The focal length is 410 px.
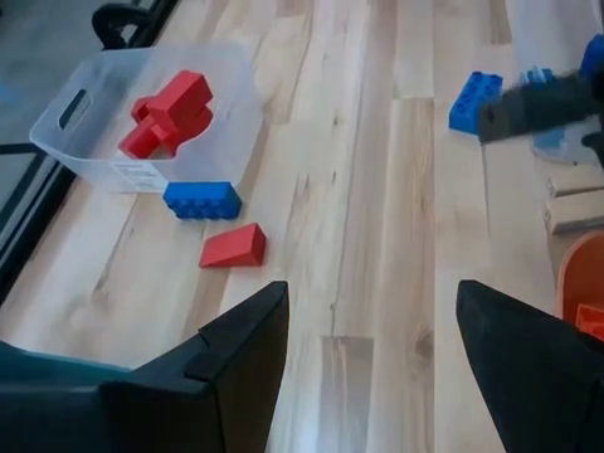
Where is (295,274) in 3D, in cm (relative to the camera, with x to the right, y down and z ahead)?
(-0.5, 4.1, 34.8)

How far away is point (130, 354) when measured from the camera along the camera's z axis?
0.35 meters

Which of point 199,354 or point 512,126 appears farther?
point 512,126

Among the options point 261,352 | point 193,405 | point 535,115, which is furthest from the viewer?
point 535,115

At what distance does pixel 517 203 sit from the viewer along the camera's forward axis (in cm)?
32.9

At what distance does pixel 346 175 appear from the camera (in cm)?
39.3

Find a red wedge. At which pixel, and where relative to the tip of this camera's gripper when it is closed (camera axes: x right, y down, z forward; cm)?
[233,246], offset (-7.7, -0.3, 25.0)

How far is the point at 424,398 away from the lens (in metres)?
0.27

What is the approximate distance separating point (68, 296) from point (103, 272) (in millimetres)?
37

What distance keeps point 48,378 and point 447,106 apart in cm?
43.3

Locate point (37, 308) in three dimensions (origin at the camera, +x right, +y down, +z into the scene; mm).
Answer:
(-247, 77, 398)

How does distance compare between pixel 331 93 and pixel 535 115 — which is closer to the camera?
pixel 535 115

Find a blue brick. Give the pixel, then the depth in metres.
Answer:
(201, 199), 0.380 metres

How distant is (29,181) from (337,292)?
7.051ft

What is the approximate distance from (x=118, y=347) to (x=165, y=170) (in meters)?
0.16

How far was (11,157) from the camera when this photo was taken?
216.2cm

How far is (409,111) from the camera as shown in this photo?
0.42m

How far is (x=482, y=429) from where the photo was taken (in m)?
0.25

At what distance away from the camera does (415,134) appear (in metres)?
0.40
